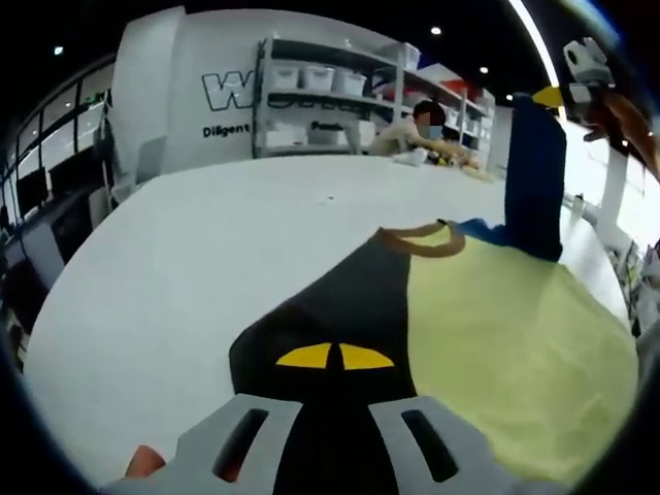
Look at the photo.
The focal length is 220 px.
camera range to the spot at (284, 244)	230mm
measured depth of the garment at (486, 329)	126mm
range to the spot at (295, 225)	272mm
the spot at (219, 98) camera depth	1701mm
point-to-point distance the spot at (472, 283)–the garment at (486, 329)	58mm
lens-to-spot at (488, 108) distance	3112mm
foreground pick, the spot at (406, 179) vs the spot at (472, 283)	the spot at (472, 283)
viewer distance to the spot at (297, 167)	631mm
